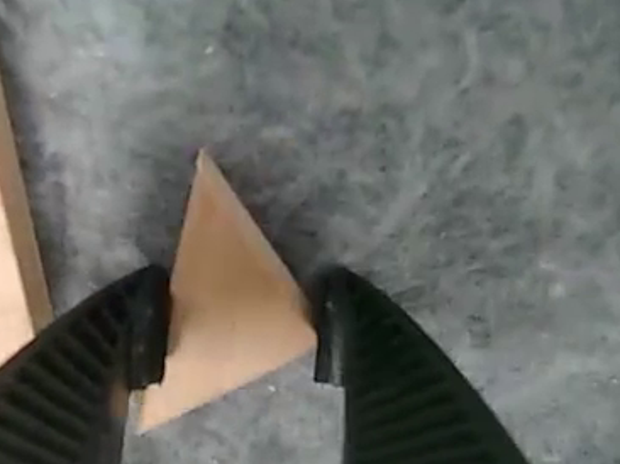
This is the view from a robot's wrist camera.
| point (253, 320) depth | 11.6 cm |
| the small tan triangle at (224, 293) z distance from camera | 11.5 cm |
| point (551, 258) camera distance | 12.2 cm |
